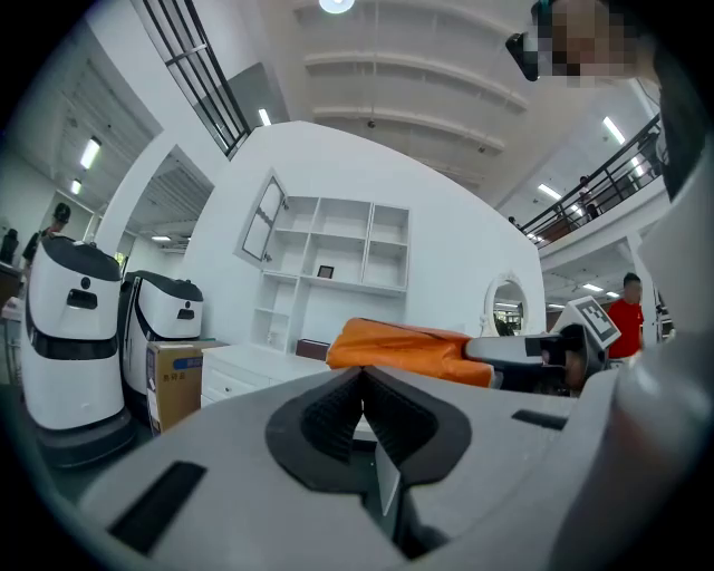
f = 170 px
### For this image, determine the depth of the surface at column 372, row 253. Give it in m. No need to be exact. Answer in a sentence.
From the lens, the surface at column 372, row 253 is about 1.31 meters away.

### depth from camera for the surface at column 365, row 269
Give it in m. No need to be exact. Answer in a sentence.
The surface at column 365, row 269 appears at a camera distance of 1.08 meters.

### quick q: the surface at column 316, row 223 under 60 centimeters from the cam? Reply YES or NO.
NO

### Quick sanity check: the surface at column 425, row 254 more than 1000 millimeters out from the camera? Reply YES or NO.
YES

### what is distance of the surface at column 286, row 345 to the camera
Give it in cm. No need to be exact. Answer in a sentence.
The z-distance from the camera to the surface at column 286, row 345 is 97 centimeters.

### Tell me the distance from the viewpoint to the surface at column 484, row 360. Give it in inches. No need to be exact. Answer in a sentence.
The surface at column 484, row 360 lies at roughly 5 inches from the camera.

